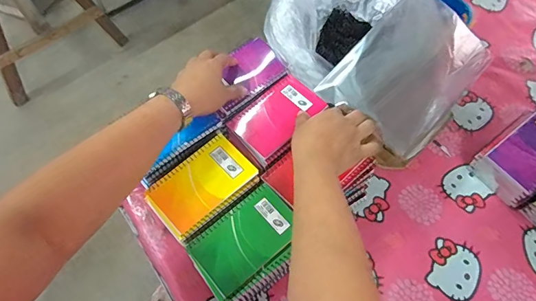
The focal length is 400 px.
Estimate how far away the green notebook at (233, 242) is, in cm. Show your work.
Edges: (202, 276), (289, 206)
Physical size ≈ 14.2 cm
Apparent size = √((289 − 202)² + (276 − 206)²) = 112 px
Distance = focal length × physical size / apparent size = 400 × 14.2 / 112 = 50.7 cm
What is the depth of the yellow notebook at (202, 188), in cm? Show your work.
Edges: (160, 218), (242, 153)
Physical size ≈ 14.2 cm
Apparent size = √((242 − 160)² + (218 − 153)²) = 105 px
Distance = focal length × physical size / apparent size = 400 × 14.2 / 105 = 54.1 cm
